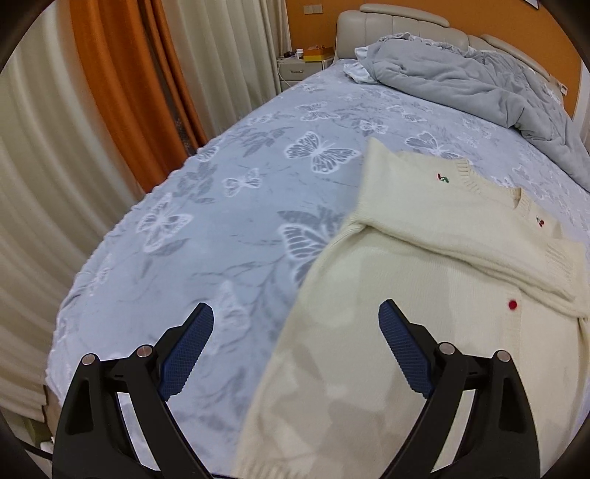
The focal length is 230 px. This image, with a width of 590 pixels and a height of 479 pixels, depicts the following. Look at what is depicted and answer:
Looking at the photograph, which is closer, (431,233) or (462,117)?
(431,233)

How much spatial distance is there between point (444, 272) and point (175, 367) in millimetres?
252

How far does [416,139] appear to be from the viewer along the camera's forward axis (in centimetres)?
40.3

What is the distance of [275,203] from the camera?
0.31 meters

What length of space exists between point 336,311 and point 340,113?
485mm

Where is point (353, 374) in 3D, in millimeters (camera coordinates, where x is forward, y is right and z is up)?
(161, 50, -113)

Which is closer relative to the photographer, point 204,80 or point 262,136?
point 262,136

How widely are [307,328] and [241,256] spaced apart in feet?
0.38

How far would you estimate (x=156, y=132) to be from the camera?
0.86 meters

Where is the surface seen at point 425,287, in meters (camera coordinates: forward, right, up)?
(0.200, 0.134, -0.049)

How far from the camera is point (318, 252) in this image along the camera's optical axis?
252 millimetres

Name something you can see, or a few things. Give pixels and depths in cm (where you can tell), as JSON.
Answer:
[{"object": "rumpled grey duvet", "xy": [472, 76]}, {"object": "cream knit cardigan", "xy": [363, 344], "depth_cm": 17.6}, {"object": "blue-grey butterfly bedspread", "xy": [221, 206], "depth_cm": 31.4}]

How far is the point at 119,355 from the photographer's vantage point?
0.609ft

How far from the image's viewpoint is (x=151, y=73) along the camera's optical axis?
25.10 inches

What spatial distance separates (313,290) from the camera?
21.1cm

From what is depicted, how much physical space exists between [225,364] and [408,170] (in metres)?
0.35

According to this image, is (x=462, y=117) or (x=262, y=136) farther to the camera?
(x=462, y=117)

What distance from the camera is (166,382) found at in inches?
2.32
